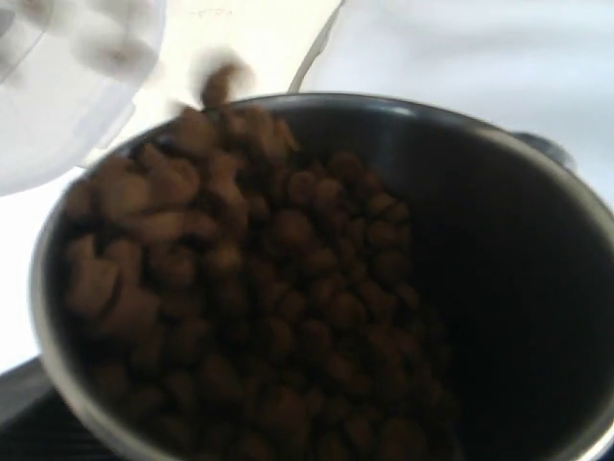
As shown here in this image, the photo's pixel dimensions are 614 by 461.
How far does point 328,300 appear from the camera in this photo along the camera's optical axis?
0.323 feet

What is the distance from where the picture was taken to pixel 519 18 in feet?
1.563

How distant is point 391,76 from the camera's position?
499 millimetres

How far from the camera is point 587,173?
40.6 centimetres

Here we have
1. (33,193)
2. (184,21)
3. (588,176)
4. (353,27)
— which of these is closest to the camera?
(33,193)

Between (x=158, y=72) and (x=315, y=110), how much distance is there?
0.267 metres

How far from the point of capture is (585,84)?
0.431 metres

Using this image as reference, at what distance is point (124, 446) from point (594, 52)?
0.507 metres

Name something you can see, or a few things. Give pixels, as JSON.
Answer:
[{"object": "kibble", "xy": [241, 289]}]

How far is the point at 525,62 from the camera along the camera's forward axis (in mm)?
458

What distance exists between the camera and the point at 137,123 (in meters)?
0.352

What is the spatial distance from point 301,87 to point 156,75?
0.213m

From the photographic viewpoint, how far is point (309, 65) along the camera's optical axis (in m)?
0.541

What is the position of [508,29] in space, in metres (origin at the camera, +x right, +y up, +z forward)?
(0.202, 0.181, 0.477)

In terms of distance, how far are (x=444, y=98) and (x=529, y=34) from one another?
0.102 m

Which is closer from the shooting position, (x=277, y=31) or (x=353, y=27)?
(x=277, y=31)

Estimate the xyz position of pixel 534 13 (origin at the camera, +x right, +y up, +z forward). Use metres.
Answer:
(0.225, 0.194, 0.472)

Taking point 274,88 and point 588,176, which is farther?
point 274,88
